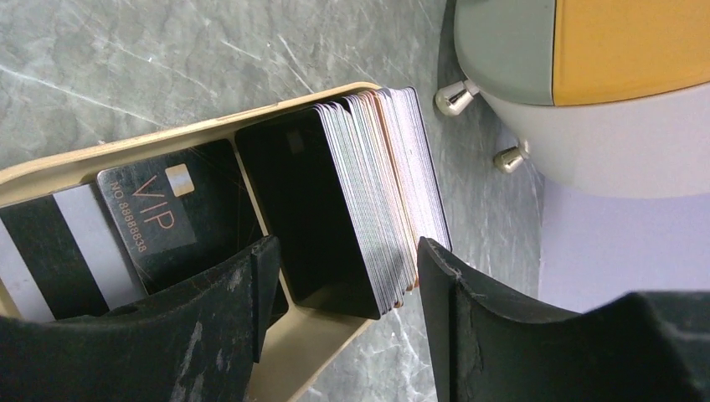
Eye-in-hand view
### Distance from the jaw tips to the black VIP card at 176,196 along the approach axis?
About 0.6 centimetres.

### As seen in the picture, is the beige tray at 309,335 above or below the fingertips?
Below.

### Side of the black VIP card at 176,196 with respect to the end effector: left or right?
Left.

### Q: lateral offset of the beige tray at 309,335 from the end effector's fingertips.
Left 1.7 centimetres.

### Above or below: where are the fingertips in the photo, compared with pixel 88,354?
Above.

